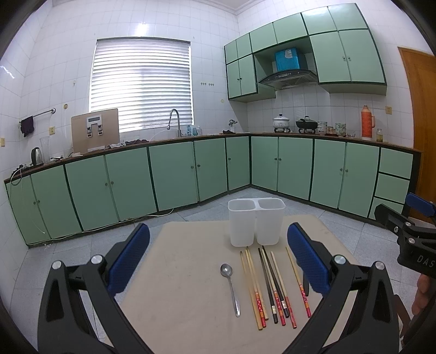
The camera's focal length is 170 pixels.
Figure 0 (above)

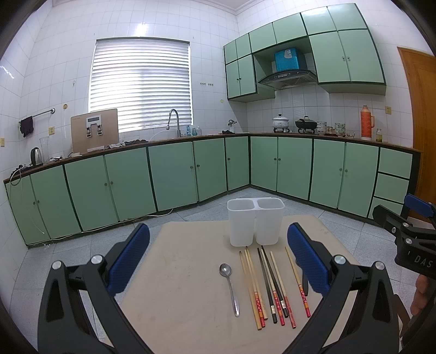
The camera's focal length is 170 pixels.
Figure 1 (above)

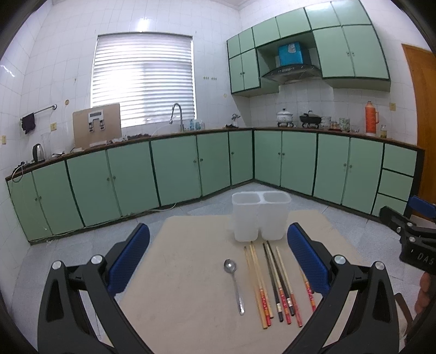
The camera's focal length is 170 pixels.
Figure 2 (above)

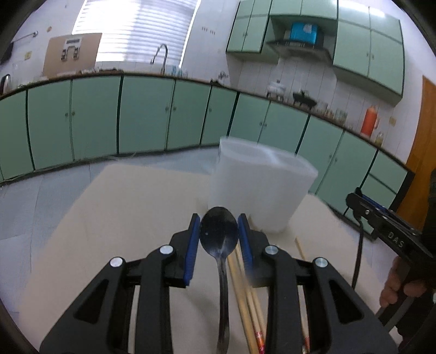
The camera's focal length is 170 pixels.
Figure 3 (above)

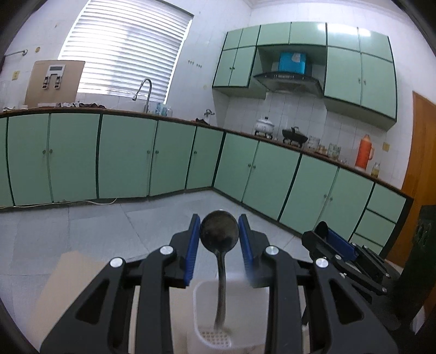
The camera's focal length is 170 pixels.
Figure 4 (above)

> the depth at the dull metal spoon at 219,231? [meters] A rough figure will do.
~0.1 metres
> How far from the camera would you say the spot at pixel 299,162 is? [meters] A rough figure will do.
~1.4 metres
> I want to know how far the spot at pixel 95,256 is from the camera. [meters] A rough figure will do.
~0.7 metres
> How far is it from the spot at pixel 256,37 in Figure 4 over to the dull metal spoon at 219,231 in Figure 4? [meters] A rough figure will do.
~2.5 metres
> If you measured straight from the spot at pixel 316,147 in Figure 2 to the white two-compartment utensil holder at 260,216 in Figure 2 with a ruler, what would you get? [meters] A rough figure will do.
~1.5 metres
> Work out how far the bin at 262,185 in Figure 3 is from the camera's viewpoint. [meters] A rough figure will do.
~0.2 metres
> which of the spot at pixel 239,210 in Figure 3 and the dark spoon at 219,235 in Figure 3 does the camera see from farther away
The spot at pixel 239,210 in Figure 3
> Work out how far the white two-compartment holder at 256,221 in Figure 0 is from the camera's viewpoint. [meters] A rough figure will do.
~0.4 metres
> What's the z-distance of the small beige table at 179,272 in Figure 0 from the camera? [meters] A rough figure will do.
~0.4 metres
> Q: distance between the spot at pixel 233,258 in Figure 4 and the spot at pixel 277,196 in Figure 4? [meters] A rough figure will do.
~0.8 metres
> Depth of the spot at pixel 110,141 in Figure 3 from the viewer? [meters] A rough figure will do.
~1.2 metres
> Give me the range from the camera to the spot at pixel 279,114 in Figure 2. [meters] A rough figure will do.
~2.0 metres
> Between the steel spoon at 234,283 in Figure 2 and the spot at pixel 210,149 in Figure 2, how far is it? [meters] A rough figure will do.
~1.7 metres
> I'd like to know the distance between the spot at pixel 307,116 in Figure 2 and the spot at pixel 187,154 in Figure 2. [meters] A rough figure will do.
~1.4 metres
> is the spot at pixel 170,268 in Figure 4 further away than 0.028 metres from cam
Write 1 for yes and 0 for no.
1
